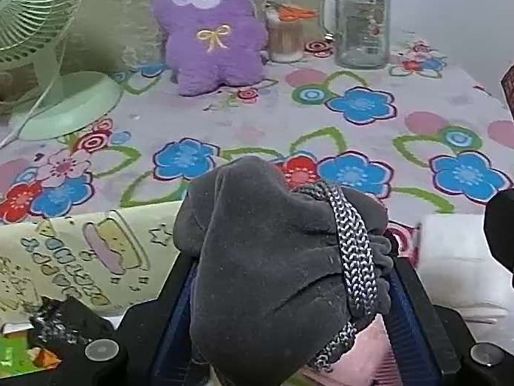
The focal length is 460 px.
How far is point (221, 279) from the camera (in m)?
0.095
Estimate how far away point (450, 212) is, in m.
0.384
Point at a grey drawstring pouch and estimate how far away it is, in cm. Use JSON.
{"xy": [277, 259], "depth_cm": 10.0}
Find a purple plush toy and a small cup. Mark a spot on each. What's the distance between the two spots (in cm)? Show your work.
Purple plush toy: pixel (207, 25), depth ~ 58.4 cm
Small cup: pixel (285, 38), depth ~ 66.2 cm
Offset in the image plane ~ 10.3 cm
Depth offset = 66.2 - 58.4 = 7.8 cm
Total distance = sqrt(offset in the image plane**2 + depth offset**2) = sqrt(10.3**2 + 7.8**2) = 12.9 cm
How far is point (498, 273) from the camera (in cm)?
28.8
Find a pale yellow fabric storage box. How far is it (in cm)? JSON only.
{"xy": [4, 282], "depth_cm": 26.0}
